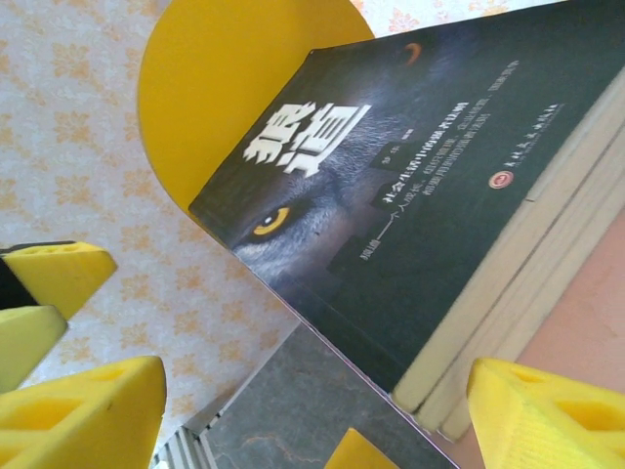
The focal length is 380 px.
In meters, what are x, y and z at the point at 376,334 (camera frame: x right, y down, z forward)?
(0.016, 0.027, 0.099)

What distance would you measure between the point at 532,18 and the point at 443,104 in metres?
0.045

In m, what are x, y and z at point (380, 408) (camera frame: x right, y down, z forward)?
(0.095, 0.264, 0.566)

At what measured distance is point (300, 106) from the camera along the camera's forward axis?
23.2cm

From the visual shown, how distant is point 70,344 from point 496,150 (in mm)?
741

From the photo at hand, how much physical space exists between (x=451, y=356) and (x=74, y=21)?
2.189ft

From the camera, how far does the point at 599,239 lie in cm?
12.2

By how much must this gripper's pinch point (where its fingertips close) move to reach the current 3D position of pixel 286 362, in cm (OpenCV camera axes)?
(-5.8, 21.8, 64.5)

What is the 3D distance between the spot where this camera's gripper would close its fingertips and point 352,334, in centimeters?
1.6

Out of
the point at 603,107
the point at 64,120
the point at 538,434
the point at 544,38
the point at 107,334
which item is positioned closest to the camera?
the point at 538,434

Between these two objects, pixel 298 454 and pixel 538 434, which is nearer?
pixel 538 434

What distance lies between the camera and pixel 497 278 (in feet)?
0.316

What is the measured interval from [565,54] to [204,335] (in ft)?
2.491

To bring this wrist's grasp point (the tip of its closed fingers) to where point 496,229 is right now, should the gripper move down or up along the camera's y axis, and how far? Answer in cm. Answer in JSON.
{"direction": "up", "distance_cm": 3.6}

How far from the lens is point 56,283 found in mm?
239

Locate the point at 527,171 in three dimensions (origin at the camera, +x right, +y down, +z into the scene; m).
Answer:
(0.056, -0.016, 0.100)

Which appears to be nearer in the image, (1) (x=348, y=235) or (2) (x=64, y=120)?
(1) (x=348, y=235)

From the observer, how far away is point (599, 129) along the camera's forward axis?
102mm

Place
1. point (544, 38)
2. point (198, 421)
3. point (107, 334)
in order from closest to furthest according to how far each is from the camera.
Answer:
1. point (544, 38)
2. point (107, 334)
3. point (198, 421)

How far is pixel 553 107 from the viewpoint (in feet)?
0.355

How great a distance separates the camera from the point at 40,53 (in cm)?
52.7

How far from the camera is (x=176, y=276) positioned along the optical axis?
70.3 cm

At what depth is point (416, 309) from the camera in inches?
3.78

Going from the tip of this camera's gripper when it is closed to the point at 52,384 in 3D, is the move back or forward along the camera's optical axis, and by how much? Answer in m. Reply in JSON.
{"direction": "back", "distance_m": 0.019}

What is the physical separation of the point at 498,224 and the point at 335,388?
0.600 meters

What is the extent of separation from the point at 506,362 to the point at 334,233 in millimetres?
69

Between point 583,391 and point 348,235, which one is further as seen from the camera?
point 348,235
